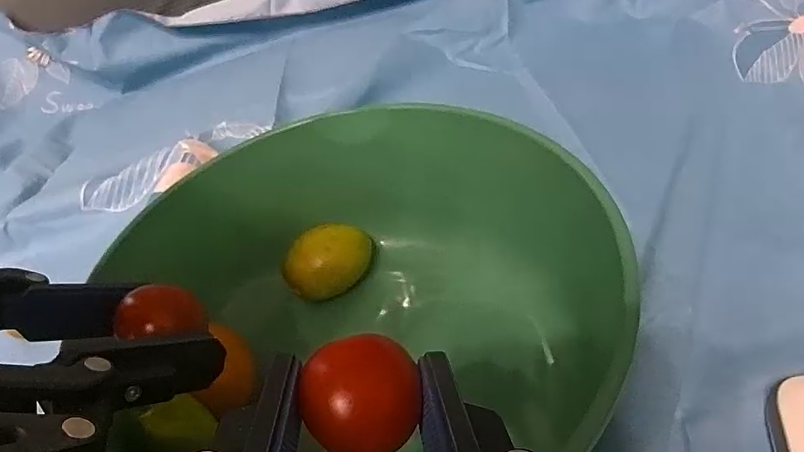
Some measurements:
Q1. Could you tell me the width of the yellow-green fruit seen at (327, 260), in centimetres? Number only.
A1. 4.4

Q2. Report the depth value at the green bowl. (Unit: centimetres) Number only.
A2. 22.3

